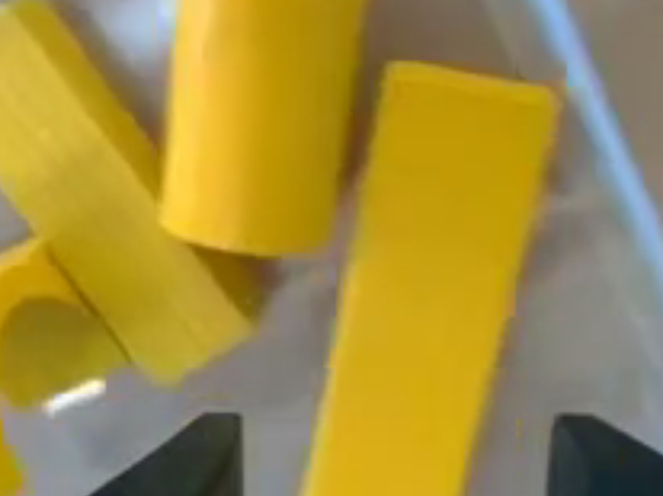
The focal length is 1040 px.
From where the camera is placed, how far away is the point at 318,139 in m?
0.170

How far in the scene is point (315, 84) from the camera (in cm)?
16.7

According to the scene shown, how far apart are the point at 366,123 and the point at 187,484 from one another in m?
0.113

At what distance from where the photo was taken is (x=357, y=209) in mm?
195

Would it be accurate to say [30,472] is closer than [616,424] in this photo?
No

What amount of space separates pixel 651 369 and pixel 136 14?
4.67 inches

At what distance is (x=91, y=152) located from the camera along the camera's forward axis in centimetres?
18.3

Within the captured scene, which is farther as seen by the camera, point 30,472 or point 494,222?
point 30,472

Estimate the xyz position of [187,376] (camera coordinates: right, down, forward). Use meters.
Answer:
(-0.030, 0.027, 0.215)

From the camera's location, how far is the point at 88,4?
195mm

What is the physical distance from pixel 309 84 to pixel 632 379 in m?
0.087

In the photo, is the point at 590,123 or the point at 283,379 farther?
the point at 283,379

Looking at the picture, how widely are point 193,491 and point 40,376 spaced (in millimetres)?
118

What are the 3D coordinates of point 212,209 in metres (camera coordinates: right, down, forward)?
(-0.019, -0.006, 0.170)

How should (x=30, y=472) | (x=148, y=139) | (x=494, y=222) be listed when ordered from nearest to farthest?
(x=494, y=222)
(x=148, y=139)
(x=30, y=472)

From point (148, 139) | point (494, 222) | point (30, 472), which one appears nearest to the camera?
point (494, 222)

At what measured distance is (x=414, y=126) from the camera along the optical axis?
17.2 cm

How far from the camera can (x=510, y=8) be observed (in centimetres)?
18.3

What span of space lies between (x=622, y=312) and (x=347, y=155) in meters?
0.060

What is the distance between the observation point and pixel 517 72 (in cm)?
18.6

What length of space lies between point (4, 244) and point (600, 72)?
0.399ft

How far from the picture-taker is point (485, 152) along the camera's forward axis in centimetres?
17.3

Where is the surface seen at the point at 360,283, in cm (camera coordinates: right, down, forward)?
(0.5, 0.6, 18.2)
